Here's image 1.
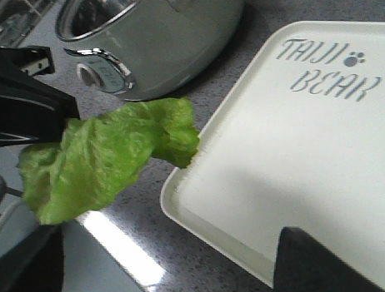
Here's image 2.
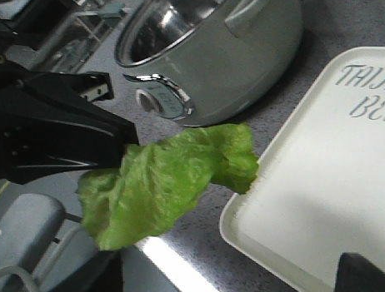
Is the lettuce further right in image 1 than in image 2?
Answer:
no
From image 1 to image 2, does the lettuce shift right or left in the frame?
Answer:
right
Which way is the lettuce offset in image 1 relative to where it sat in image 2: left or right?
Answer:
left
